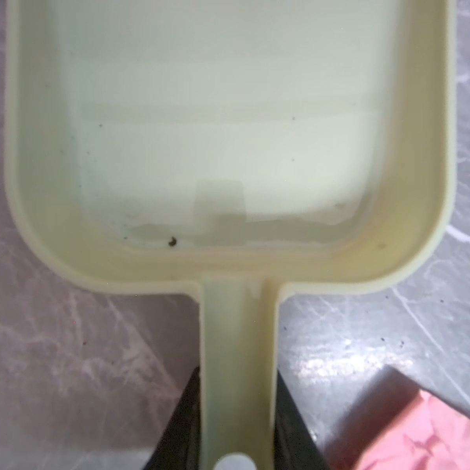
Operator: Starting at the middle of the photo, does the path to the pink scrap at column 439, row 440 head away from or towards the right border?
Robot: towards
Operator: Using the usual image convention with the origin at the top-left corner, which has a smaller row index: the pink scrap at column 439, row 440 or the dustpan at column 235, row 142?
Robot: the dustpan
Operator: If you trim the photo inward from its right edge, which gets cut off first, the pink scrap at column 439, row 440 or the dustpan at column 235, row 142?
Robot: the pink scrap
